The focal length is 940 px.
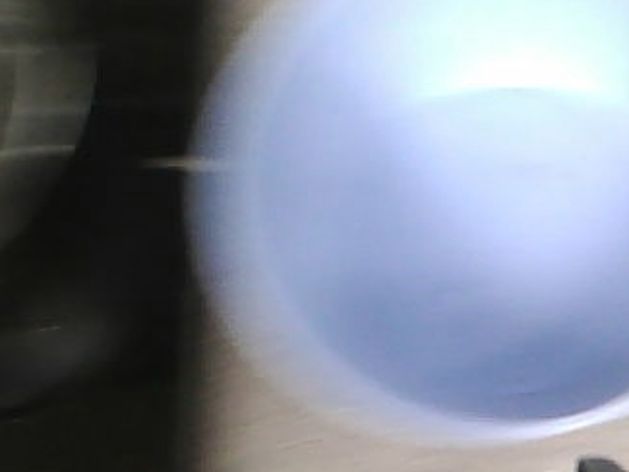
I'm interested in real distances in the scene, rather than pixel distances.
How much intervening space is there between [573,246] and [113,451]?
0.157 m

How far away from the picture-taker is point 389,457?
0.286 meters

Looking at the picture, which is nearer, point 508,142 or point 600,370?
point 600,370

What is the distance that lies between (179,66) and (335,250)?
4.14 inches

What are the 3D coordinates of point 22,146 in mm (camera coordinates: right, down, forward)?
(-103, -32, 348)

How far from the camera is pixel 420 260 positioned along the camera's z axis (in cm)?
30.0

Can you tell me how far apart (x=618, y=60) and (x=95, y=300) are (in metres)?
0.185

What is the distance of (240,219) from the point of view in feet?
0.850

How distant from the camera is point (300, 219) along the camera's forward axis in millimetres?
283

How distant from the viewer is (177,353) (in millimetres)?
308

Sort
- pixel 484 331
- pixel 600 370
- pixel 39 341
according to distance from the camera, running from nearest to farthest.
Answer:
pixel 600 370
pixel 484 331
pixel 39 341

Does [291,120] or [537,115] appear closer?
[291,120]

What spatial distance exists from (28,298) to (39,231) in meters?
0.025

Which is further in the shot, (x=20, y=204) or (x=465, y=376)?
(x=20, y=204)

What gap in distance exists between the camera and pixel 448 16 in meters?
0.292

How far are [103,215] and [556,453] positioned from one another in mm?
171

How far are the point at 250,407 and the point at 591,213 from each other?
123 millimetres

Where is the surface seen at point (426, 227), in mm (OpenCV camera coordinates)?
(36, -3, 302)

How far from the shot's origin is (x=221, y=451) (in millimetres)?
297

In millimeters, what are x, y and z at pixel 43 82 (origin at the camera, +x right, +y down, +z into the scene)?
(-99, -56, 360)

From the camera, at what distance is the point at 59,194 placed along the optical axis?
0.341 metres

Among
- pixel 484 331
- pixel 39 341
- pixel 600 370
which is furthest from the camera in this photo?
pixel 39 341

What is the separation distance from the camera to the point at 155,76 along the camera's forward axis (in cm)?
35.4
